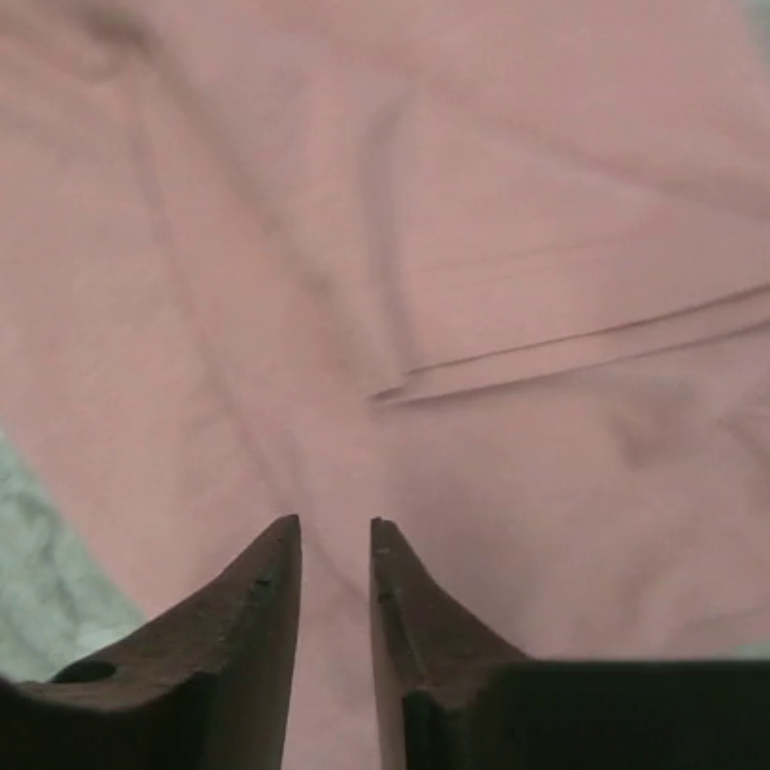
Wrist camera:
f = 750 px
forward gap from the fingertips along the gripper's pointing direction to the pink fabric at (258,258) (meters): 0.089
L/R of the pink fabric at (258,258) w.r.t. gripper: left
